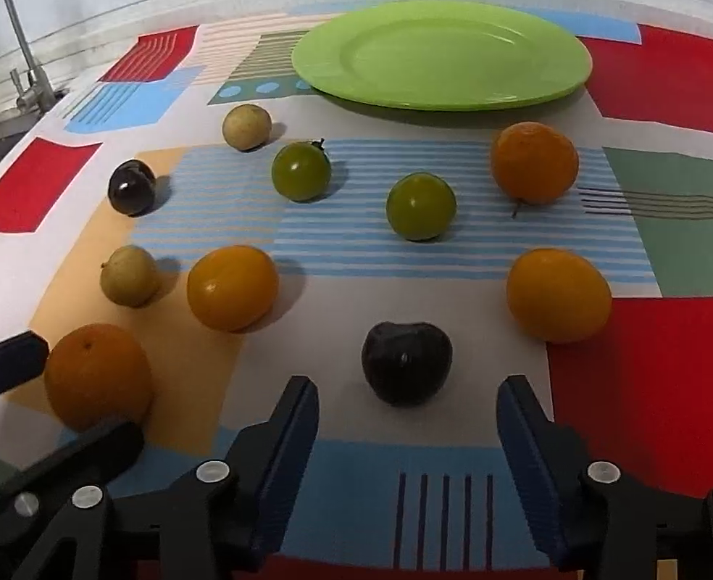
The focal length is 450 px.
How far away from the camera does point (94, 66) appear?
442mm

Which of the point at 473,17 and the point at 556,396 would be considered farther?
the point at 473,17

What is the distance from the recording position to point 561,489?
70mm

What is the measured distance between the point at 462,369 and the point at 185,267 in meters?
0.13

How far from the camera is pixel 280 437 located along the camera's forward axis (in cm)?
9.1

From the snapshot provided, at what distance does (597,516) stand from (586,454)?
0.053ft

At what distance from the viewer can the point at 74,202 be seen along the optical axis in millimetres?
244

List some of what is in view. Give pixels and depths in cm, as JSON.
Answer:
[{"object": "green plate", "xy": [442, 53], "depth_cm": 30.1}, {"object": "dark plum", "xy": [407, 361], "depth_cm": 12.8}, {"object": "big orange", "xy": [97, 377], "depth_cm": 12.6}]

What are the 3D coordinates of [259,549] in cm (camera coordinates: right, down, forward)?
(-1.8, 4.6, 6.8)

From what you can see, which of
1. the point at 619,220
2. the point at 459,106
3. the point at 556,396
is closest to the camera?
the point at 556,396

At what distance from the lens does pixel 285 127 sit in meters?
0.26

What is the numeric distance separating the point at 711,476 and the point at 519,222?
0.14 metres

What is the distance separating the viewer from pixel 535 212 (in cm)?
19.1

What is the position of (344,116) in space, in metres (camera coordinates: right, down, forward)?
(-0.009, -0.106, 0.260)

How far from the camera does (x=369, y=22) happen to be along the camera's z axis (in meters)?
0.34

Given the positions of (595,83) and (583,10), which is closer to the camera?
(595,83)

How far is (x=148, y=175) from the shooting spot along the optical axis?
0.22 meters

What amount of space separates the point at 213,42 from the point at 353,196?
30.1 cm
